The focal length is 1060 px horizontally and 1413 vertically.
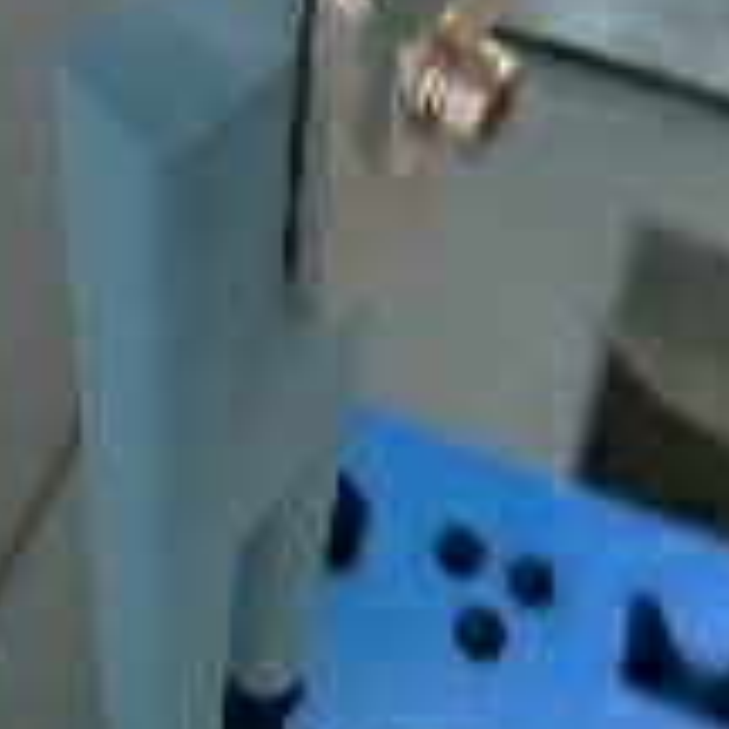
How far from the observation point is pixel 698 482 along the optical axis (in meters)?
0.443

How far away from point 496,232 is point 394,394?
10.0cm

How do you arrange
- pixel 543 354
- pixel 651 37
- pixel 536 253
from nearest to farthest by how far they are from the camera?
pixel 543 354 → pixel 536 253 → pixel 651 37

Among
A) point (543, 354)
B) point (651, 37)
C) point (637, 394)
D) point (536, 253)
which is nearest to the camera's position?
point (637, 394)

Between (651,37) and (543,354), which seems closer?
(543,354)

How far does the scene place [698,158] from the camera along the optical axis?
0.596 m

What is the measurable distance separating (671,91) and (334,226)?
525mm

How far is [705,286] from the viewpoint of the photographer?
511 millimetres

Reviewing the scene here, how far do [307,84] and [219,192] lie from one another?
14 millimetres

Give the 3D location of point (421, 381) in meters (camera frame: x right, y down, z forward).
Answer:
(0.025, 0.006, 0.506)

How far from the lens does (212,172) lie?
0.396 feet

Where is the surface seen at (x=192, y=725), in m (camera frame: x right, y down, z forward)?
(-0.034, 0.053, 0.204)

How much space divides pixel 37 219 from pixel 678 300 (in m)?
0.296

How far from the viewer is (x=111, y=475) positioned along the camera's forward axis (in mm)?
159

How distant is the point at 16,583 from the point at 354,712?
6.33 inches

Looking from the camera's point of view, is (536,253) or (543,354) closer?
(543,354)

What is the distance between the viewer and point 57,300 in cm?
47.2

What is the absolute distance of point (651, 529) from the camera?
1.345ft

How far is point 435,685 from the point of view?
371mm

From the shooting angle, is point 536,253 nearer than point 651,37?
Yes

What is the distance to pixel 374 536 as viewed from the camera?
0.400 m

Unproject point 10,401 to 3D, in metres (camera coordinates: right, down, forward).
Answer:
(-0.154, 0.012, 0.445)

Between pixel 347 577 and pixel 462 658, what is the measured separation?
4.6 cm
